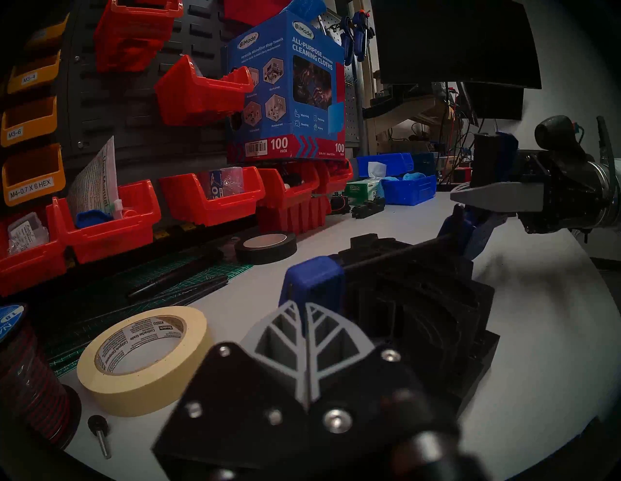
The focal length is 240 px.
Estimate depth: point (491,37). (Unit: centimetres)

56.7 cm from the camera.

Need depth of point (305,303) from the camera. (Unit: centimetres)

Roughly 11.4 cm.

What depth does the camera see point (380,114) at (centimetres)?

It's roughly 89.6 cm from the lens.

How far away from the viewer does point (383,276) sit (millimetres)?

About 157 mm.

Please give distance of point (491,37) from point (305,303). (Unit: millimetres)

Around 1027 mm.

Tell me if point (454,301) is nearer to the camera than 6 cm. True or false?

false

